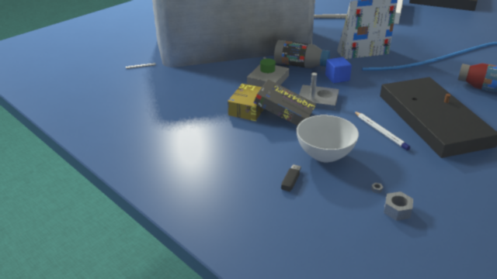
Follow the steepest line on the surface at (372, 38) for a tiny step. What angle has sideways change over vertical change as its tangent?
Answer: 0 degrees.
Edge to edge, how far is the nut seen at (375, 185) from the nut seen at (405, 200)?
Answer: 0.8 inches.
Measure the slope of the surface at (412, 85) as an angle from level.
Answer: 0 degrees.
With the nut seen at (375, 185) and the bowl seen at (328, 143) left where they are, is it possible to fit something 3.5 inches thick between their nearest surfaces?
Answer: No.
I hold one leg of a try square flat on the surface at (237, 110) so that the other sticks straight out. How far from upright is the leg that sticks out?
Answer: 90 degrees.
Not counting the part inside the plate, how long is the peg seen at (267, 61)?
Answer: 0.6 inches.
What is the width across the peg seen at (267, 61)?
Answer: 1.1 inches.
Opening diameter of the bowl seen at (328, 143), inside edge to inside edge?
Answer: 3.3 inches.
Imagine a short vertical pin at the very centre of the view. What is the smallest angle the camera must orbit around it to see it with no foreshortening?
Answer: 35 degrees.
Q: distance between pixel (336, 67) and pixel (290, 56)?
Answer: 3.7 inches.
